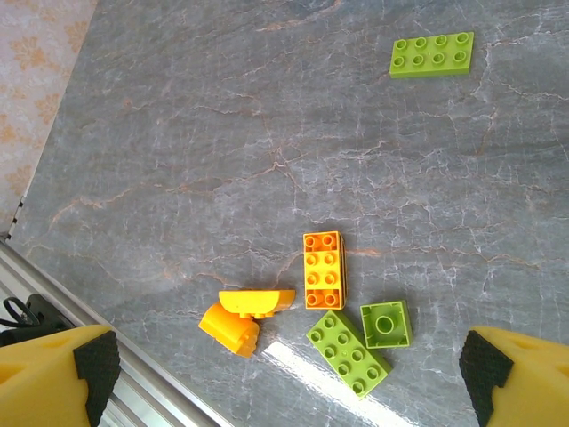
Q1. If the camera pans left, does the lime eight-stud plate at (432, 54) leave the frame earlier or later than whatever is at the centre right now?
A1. earlier

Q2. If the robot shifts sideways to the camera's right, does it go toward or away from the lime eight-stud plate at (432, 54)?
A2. toward

